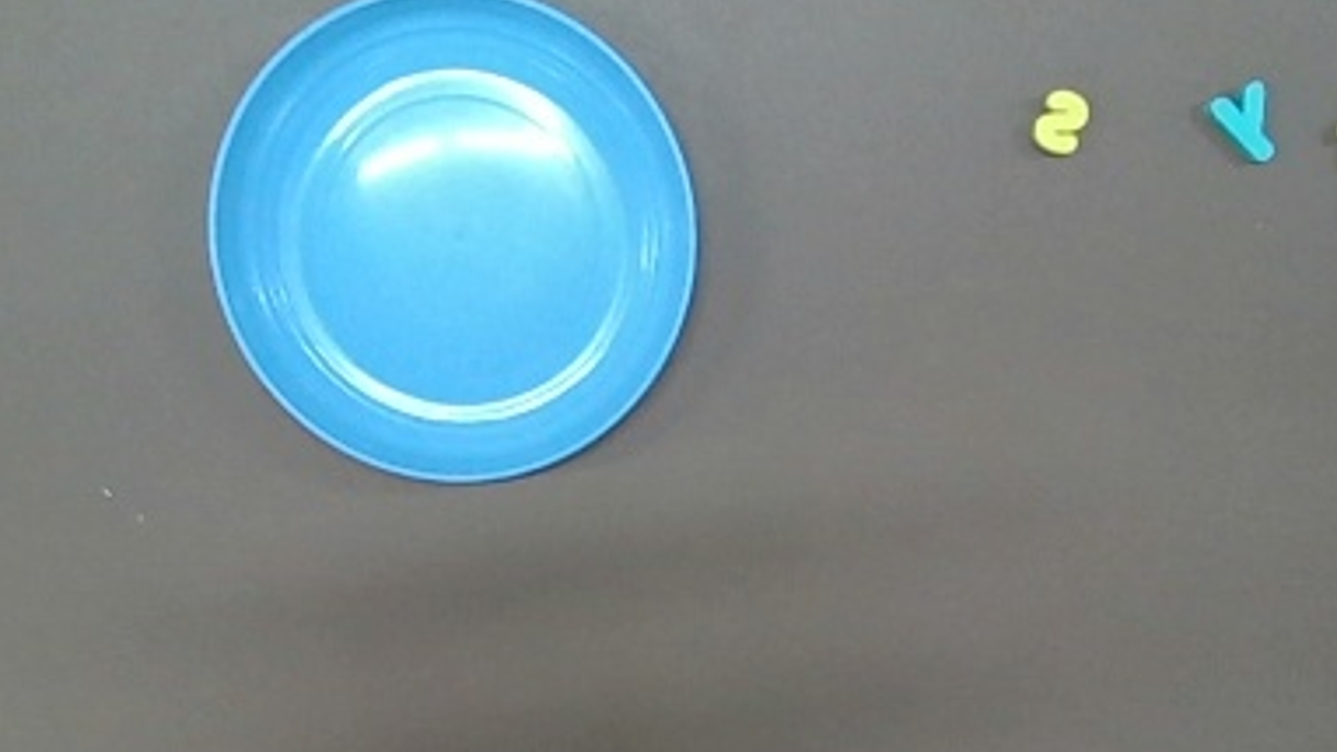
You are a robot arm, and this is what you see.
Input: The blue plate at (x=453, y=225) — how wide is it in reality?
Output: 198 millimetres.
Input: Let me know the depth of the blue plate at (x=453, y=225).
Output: 566 millimetres.
